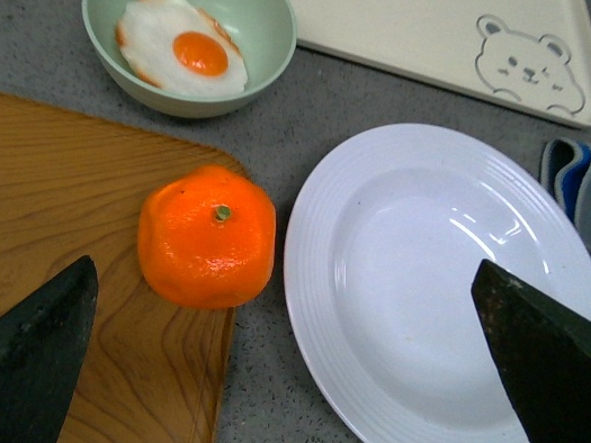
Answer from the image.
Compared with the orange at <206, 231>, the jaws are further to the right in the image.
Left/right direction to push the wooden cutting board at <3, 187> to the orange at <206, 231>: right.
